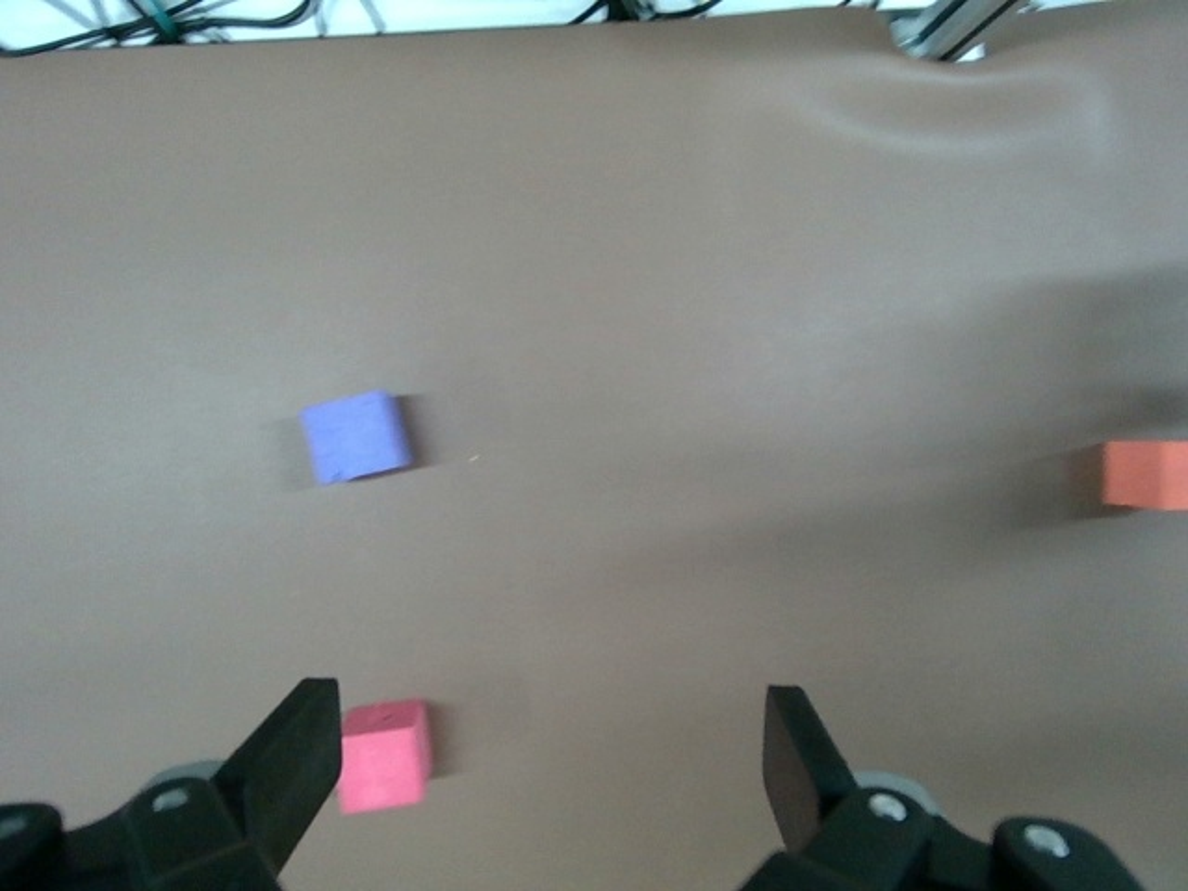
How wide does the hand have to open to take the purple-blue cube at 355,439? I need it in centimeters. 7.0
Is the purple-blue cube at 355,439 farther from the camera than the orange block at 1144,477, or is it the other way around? orange block
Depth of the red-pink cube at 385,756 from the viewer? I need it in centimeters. 54.8
